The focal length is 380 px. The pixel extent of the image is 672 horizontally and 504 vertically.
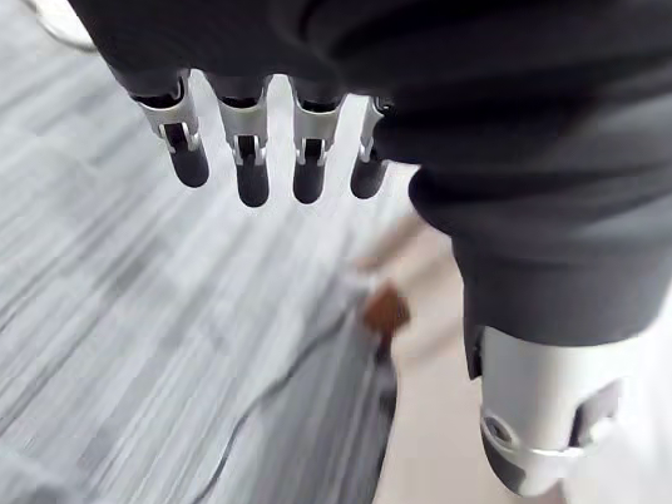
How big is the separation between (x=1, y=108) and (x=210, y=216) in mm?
421

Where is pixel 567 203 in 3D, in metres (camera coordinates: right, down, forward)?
(0.032, -0.007, 0.053)

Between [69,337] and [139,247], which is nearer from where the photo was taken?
[69,337]

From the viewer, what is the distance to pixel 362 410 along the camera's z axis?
0.64 m

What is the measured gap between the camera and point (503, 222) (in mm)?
60

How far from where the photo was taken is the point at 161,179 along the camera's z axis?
28.41 inches

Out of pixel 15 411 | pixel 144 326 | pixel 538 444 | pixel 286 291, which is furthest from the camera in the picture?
pixel 286 291

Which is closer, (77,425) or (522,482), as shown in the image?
(522,482)

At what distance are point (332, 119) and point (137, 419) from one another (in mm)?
532

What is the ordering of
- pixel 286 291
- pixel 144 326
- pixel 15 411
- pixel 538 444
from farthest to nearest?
1. pixel 286 291
2. pixel 144 326
3. pixel 15 411
4. pixel 538 444

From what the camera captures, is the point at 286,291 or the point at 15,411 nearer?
the point at 15,411

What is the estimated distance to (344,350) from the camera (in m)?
0.68

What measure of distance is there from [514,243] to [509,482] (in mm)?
89

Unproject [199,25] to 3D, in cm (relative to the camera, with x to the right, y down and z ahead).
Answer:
(-2.5, -4.1, 6.9)

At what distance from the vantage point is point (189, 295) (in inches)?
24.65

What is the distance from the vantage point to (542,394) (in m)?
0.08

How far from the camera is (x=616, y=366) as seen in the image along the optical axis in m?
0.07

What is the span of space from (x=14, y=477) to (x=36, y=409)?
0.248 ft

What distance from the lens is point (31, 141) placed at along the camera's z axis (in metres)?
0.67

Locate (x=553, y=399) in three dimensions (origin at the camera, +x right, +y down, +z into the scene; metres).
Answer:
(0.043, 0.029, 0.078)

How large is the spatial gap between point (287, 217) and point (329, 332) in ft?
0.84

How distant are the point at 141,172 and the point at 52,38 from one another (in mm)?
415

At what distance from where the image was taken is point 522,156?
5.0 centimetres
